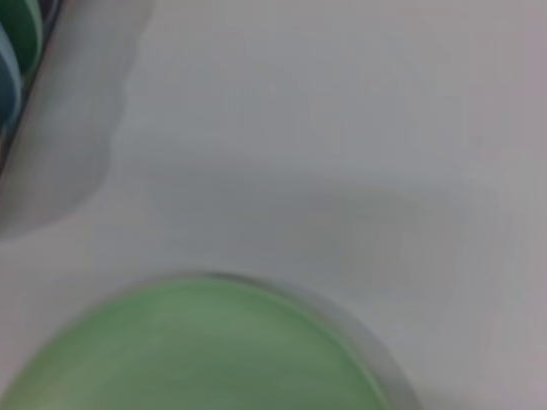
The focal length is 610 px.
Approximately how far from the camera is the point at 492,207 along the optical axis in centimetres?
31.1

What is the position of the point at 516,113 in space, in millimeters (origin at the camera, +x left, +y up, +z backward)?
(-128, 48, -321)

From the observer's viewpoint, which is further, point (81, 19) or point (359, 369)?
point (81, 19)

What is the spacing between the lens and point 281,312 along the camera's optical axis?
308 millimetres

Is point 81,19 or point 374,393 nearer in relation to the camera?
point 374,393

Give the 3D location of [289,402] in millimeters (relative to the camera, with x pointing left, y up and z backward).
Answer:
(-8, -98, -301)

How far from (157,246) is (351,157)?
0.388 ft

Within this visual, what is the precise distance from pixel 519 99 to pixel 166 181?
198 millimetres

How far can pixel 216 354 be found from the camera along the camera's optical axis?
31.1 centimetres

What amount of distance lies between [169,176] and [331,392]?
0.489ft

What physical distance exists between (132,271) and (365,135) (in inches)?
5.85

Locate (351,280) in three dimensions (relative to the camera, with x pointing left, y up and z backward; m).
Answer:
(-0.040, -0.039, -0.312)

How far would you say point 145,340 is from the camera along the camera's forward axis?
0.319 m

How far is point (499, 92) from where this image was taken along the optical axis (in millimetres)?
325

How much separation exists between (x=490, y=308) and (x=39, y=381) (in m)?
0.234

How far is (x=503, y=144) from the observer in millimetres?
318

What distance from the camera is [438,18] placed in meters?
0.345

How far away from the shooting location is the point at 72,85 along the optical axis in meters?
0.381

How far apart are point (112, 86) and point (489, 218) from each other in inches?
9.12

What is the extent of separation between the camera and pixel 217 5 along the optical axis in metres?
0.380
